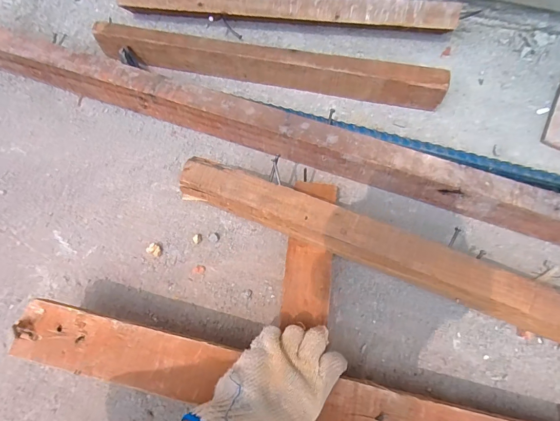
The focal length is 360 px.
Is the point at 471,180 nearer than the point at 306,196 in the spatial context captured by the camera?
No

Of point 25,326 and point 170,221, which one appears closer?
point 25,326

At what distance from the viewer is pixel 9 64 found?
0.550 m

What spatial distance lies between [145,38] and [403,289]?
50.6 centimetres

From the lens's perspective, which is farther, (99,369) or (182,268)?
(182,268)

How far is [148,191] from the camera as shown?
510 millimetres

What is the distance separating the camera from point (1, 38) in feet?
1.699

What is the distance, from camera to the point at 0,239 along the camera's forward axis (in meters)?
0.487

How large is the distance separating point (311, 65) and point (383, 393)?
41.6 centimetres

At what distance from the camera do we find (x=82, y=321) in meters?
0.369

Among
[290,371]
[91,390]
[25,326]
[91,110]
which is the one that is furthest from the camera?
[91,110]

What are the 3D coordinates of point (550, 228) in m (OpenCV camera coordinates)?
(0.329, 0.022, 0.438)

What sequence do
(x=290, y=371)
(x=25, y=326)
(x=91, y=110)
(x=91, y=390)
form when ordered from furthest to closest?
1. (x=91, y=110)
2. (x=91, y=390)
3. (x=25, y=326)
4. (x=290, y=371)

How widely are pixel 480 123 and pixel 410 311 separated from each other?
11.70 inches

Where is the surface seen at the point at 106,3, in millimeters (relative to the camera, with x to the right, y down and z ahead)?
(-297, -356, 619)

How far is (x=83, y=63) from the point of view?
1.652 ft

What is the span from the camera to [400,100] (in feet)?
1.725

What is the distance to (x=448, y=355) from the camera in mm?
428

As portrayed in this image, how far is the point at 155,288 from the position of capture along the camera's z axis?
1.519 feet

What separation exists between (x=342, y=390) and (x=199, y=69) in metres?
0.485

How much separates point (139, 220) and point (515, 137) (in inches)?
21.47

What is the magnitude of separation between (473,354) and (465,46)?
17.92 inches

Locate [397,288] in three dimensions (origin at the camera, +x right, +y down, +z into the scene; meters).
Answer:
(0.149, 0.099, 0.457)
